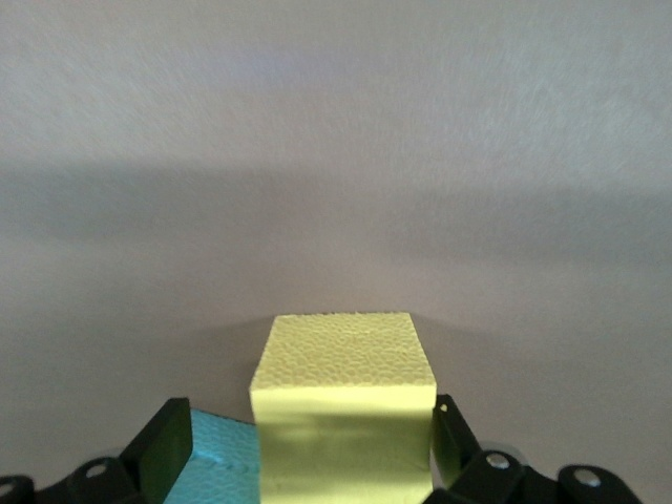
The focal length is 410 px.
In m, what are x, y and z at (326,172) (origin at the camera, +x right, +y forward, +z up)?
(-0.005, 0.166, 0.033)

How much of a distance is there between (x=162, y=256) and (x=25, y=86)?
8.5 centimetres

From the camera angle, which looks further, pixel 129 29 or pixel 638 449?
pixel 638 449

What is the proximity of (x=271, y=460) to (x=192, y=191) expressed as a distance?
0.354 feet

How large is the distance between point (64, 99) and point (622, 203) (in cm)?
23.3

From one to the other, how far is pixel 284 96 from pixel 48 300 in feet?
0.460

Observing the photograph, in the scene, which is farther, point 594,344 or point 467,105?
point 594,344

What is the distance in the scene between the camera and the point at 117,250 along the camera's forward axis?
176mm

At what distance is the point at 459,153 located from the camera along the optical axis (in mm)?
165

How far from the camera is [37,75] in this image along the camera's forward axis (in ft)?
0.526

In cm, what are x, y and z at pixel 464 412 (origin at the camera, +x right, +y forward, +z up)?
(6.0, 19.3, -7.5)

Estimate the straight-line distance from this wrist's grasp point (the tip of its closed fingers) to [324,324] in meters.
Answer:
0.031

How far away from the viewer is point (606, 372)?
18.7cm

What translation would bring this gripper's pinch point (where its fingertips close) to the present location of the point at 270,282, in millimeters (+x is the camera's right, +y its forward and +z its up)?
(-18, 10, 47)

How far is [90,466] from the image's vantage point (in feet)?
0.336

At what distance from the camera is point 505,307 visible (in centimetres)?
18.0

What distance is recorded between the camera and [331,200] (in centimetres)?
16.8

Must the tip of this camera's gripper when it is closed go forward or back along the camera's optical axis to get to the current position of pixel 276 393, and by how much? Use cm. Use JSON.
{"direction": "back", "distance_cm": 3.6}

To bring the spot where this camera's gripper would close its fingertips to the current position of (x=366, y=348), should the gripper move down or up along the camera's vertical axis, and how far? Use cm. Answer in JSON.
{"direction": "up", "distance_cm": 2.5}

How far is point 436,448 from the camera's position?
0.454 ft

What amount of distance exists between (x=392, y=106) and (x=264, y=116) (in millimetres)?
51

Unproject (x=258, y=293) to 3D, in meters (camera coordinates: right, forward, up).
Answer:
(-0.034, 0.175, -0.017)

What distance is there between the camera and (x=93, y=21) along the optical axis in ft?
0.510

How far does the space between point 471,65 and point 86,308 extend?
7.66 inches
